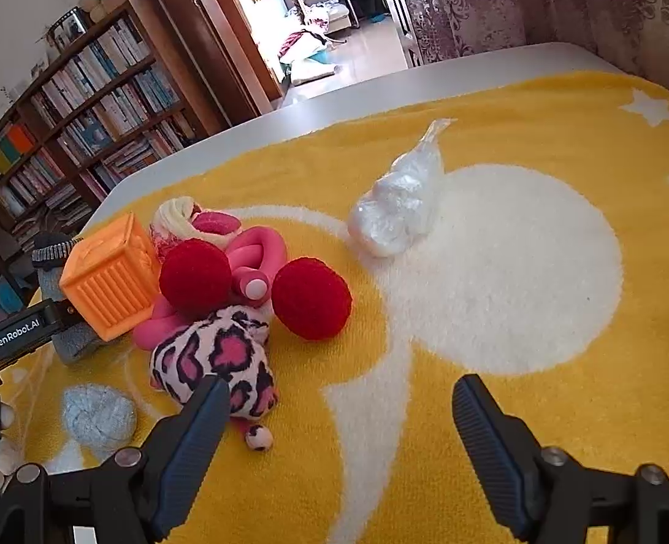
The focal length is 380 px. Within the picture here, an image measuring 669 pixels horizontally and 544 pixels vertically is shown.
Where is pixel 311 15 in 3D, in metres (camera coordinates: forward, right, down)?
(3.274, -0.252, -2.683)

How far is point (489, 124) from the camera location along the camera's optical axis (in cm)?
27.3

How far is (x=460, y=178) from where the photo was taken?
9.33 inches

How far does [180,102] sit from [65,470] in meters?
1.507

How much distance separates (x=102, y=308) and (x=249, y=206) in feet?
0.522

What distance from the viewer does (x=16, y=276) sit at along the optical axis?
1.999 m

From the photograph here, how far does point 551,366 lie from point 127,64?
1705mm

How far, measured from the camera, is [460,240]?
0.658ft

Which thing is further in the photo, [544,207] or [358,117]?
[358,117]

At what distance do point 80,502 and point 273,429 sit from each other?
0.111 meters

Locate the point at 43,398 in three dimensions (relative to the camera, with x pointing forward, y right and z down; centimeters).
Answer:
(24.4, -25.7, 11.0)

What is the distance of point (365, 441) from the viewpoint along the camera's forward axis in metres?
0.143

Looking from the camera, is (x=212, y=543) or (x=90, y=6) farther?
(x=90, y=6)

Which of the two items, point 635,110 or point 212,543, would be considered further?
point 635,110

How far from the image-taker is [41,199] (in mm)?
1627

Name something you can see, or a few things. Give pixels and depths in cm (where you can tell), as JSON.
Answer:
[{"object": "orange cube", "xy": [112, 286], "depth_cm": 18.6}, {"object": "pink tube", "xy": [250, 256], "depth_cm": 23.2}, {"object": "clear plastic bag", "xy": [403, 206]}, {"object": "grey ball", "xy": [98, 418], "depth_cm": 16.6}]

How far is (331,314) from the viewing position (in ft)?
0.563

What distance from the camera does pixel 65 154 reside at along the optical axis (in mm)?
1474
